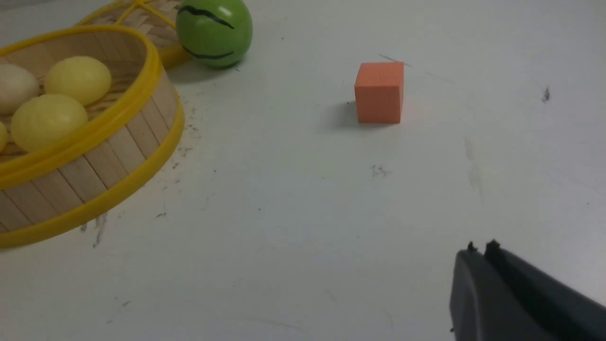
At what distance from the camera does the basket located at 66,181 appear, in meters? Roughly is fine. The camera is 0.30 meters from the basket located at 66,181.
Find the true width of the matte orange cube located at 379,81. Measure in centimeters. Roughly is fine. Approximately 4 centimeters.
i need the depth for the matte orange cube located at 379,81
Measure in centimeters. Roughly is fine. Roughly 32 centimeters.
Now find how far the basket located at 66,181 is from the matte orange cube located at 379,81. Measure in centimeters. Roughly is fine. Approximately 23 centimeters.
